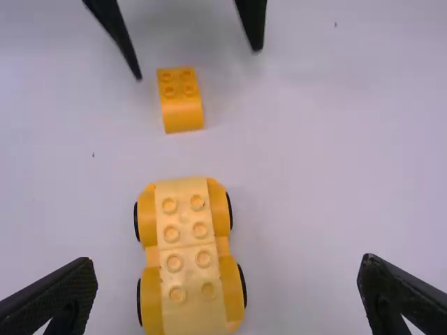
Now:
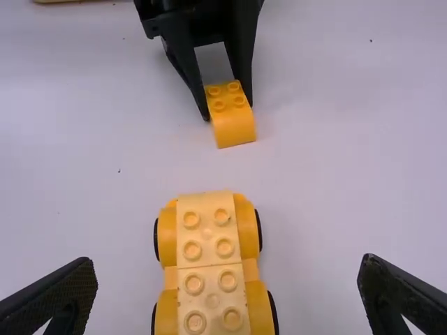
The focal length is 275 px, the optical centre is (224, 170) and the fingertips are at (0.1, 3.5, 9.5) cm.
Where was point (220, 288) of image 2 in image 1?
[197, 265]
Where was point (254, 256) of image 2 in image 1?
[226, 235]
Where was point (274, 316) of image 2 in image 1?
[243, 285]
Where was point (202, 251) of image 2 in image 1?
[180, 234]
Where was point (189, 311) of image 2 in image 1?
[171, 286]
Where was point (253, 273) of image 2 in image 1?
[224, 249]
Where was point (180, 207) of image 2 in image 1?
[158, 194]
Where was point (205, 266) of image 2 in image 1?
[183, 247]
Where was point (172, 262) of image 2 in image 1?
[153, 243]
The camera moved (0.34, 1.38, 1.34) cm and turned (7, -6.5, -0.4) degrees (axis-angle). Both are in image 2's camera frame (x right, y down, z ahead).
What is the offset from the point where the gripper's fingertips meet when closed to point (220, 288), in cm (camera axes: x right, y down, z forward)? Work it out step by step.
Same point in image 1: (197, 265)
Lens distortion: small
Corrected for the turn = (197, 265) rotated by (-7, 6.5, 0.4) degrees = (227, 304)
Parallax in y = 304 - 288 = 16 px
Pixels from centre = 304 - 170 = 134 px
Depth = (focal length · move down - pixels from centre · move ahead) / parallax = (275 · 1.38 - 134 · 1.34) / 16 = (379.5 - 179.56) / 16 = 199.94 / 16 = 12.5 cm
Right of the camera = (x - centre x) · depth / focal length = (220 - 224) · 12.5 / 275 = -0.2 cm
Down from the camera = (y - centre y) · depth / focal length = (288 - 170) · 12.5 / 275 = 5.4 cm
Offset = (right, down, depth) - fingertips = (-0.2, 5.4, 12.5) - (0.1, 3.5, 9.5) = (-0.3, 1.9, 3.0) cm
Between the fingers? no
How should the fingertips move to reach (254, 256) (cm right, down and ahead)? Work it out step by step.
Same point in image 1: (226, 235)
Lens distortion: small
Corrected for the turn = (226, 235) rotated by (-7, 6.5, 0.4) degrees = (257, 273)
Parallax in y = 273 - 256 = 17 px
Pixels from centre = 273 - 170 = 103 px
Depth = (focal length · move down - pixels from centre · move ahead) / parallax = (275 · 1.38 - 103 · 1.34) / 17 = (379.5 - 138.02) / 17 = 241.48 / 17 = 14.2 cm
Right of the camera = (x - centre x) · depth / focal length = (254 - 224) · 14.2 / 275 = 1.5 cm
Down from the camera = (y - centre y) · depth / focal length = (256 - 170) · 14.2 / 275 = 4.4 cm
Offset = (right, down, depth) - fingertips = (1.5, 4.4, 14.2) - (0.1, 3.5, 9.5) = (1.4, 0.9, 4.7) cm
Between the fingers? no
